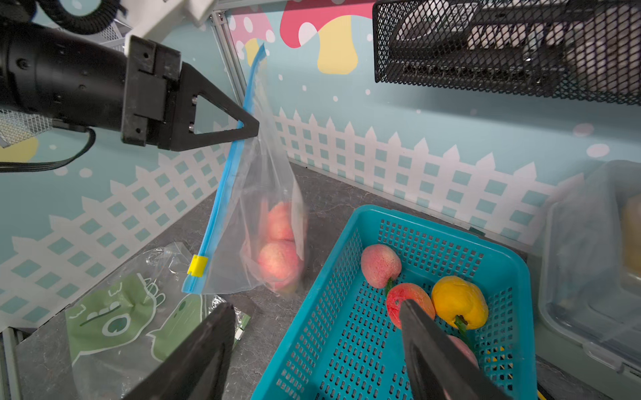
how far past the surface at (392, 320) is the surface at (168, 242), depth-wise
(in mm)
approximately 229 mm

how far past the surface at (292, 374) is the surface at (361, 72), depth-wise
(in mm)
approximately 186 mm

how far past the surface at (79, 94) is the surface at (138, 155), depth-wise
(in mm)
approximately 419 mm

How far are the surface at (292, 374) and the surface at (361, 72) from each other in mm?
approximately 525 mm

